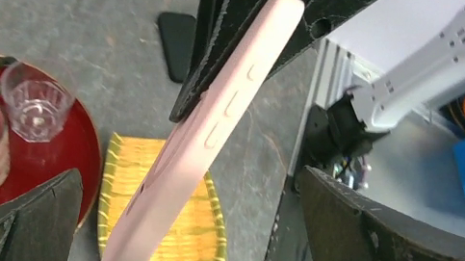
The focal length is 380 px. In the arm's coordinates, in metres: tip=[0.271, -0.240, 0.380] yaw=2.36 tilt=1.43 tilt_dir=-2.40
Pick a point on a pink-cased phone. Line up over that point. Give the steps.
Pink-cased phone: at (193, 144)
Going straight down, the gripper lands at: (190, 174)
Gap right in the picture: about -0.002 m
Gap up in the picture: about 0.008 m
Picture right, in the arm's axes = (cos(yaw), sin(yaw)) = (cos(2.36), sin(2.36)) = (-0.710, 0.704)
Picture up, in the arm's axes = (-sin(yaw), cos(yaw)) = (-0.704, -0.710)
Move = gap right * picture right + gap up * picture up = -0.002 * (-0.710, 0.704) + 0.008 * (-0.704, -0.710) = (-0.004, -0.007) m
Goal = tip + move = (0.271, -0.240) + (-0.004, -0.007) = (0.267, -0.247) m
Distance to move = sqrt((-0.004)^2 + (-0.007)^2) = 0.008 m
Lined up already (within 0.02 m)? 0.008 < 0.02, so yes
